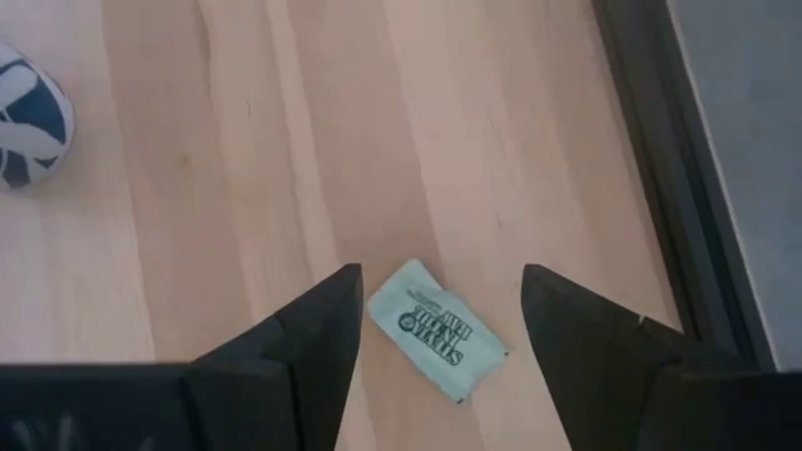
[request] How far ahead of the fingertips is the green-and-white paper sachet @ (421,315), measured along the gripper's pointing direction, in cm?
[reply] 6.1
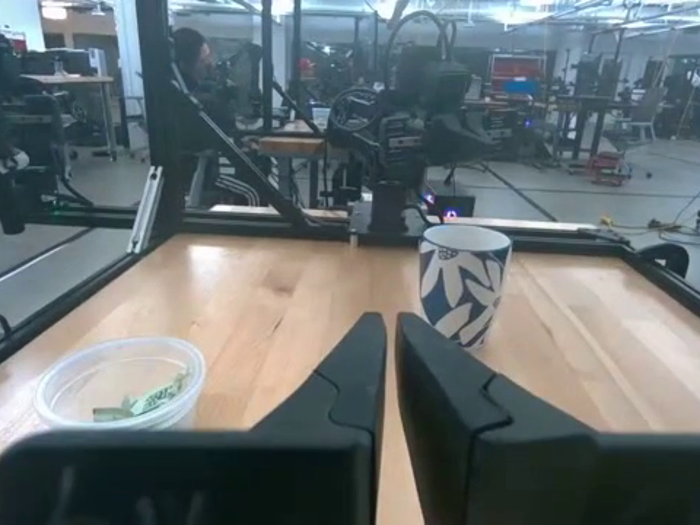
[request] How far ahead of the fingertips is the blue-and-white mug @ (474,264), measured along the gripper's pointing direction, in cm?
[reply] 29.7
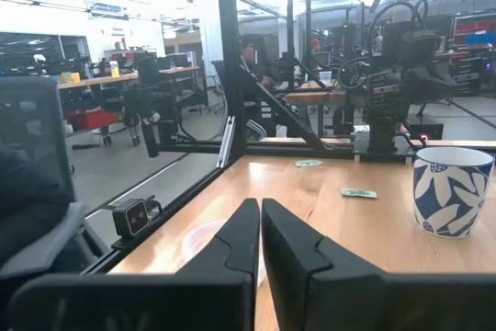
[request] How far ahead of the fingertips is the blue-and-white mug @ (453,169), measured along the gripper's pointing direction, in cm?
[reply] 23.7
